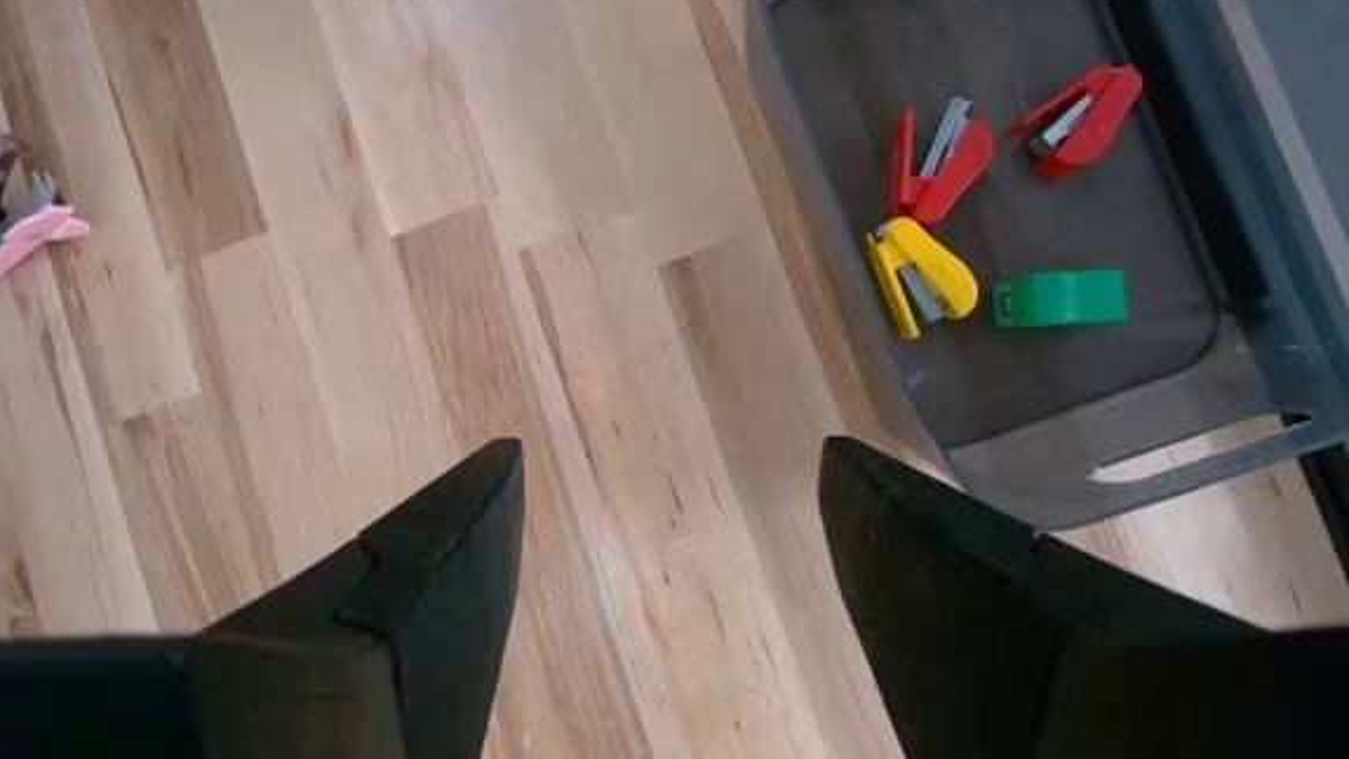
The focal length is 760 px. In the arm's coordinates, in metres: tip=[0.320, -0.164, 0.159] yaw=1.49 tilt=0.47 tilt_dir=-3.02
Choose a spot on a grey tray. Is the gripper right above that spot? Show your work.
Grey tray: pixel (1235, 393)
Spot straight below the gripper: (685, 435)
Error right in the image ≈ 0.186 m
Error up in the image ≈ 0.016 m
Image right, in the arm's axes = (cos(yaw), sin(yaw)) = (cos(1.49), sin(1.49)) = (0.081, 0.997)
Image up, in the arm's axes = (-sin(yaw), cos(yaw)) = (-0.997, 0.081)
Move = error right × image right + error up × image up = 0.186 × (0.081, 0.997) + 0.016 × (-0.997, 0.081) = (-0.001, 0.187) m
Target = tip + move = (0.320, -0.164) + (-0.001, 0.187) = (0.319, 0.023) m
Distance to move = √((-0.001)² + 0.187²) = 0.187 m
Lined up (within 0.02 m)? 0.187 ≥ 0.02, so no
